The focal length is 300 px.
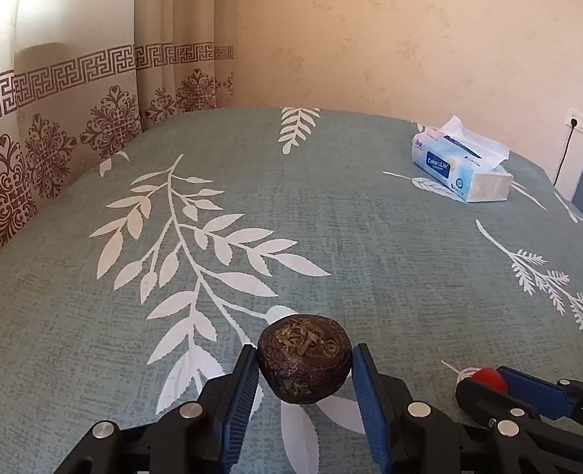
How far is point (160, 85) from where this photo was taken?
50.8 cm

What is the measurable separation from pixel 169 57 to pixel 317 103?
0.637m

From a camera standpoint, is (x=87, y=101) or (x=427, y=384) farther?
(x=87, y=101)

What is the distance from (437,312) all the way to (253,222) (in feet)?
0.547

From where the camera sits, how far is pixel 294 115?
48.3 cm

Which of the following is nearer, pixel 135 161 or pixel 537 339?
pixel 537 339

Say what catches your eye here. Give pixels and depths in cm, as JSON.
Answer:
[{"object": "dark wrinkled fruit", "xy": [304, 357], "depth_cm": 10.4}]

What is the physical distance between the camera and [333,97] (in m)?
1.021

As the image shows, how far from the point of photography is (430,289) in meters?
0.207

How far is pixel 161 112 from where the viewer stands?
1.757 feet

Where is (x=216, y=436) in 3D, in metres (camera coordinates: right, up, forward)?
(-0.021, -0.052, 0.066)

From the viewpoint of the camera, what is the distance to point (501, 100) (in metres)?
0.923

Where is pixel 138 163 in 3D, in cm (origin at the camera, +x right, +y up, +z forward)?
(-20.1, 10.2, 35.9)

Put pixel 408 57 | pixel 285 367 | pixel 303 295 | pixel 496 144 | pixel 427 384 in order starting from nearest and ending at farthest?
pixel 285 367 → pixel 427 384 → pixel 303 295 → pixel 496 144 → pixel 408 57

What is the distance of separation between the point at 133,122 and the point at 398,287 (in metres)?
0.515

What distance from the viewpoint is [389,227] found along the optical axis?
10.55 inches

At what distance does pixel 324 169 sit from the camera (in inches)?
14.01

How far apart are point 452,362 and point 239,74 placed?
3.655ft
